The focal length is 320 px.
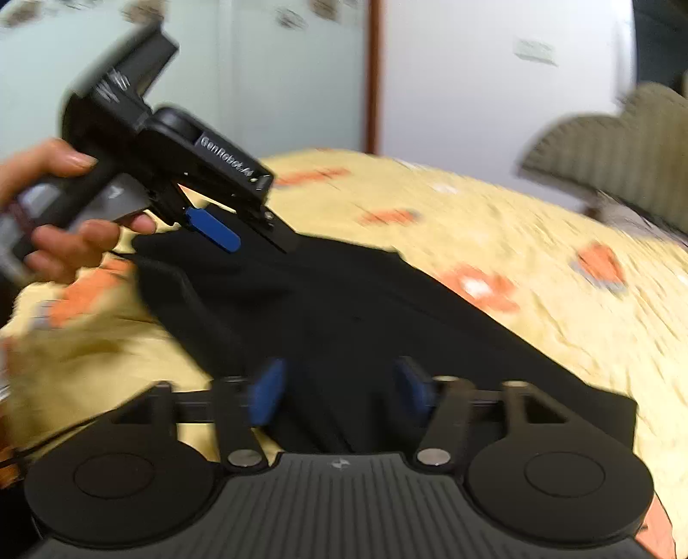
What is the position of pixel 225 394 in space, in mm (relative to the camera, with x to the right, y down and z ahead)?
(-35, 29, 87)

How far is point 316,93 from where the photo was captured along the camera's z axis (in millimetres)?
1133

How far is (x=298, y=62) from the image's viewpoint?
3.270ft

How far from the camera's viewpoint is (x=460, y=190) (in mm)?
595

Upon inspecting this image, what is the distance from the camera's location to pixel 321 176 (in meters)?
0.640

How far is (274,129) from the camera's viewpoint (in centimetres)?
105.1

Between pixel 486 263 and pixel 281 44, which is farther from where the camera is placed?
pixel 281 44

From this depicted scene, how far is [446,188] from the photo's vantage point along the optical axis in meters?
0.601

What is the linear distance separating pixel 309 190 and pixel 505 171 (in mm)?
991

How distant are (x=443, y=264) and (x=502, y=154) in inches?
42.93

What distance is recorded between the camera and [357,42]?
1.168 metres

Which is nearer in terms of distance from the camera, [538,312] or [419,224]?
[538,312]

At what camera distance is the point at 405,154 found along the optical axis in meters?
1.391

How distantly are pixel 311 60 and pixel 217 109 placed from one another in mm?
470

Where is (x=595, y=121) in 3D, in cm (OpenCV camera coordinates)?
(94.2, -64.5, 80.2)

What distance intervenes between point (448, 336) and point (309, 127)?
1.221m

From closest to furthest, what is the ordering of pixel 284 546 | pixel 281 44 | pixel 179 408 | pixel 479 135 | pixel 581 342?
pixel 284 546
pixel 179 408
pixel 581 342
pixel 281 44
pixel 479 135

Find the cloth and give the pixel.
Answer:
(344, 310)
